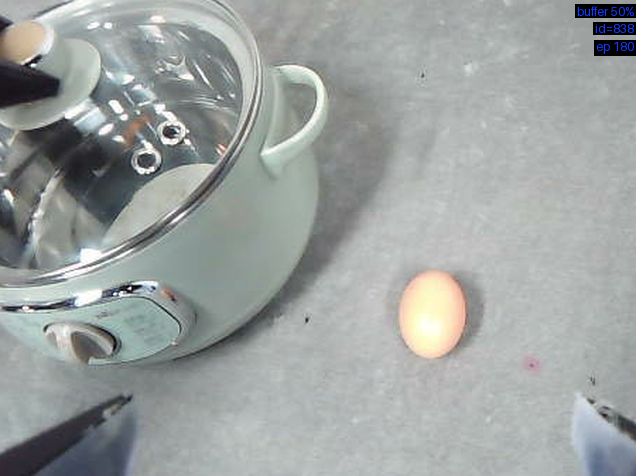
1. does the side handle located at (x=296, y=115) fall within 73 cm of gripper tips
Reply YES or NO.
YES
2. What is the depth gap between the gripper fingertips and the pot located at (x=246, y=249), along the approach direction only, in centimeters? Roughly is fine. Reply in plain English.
26 cm from the fingertips.
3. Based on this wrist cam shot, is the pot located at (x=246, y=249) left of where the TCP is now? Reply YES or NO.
YES
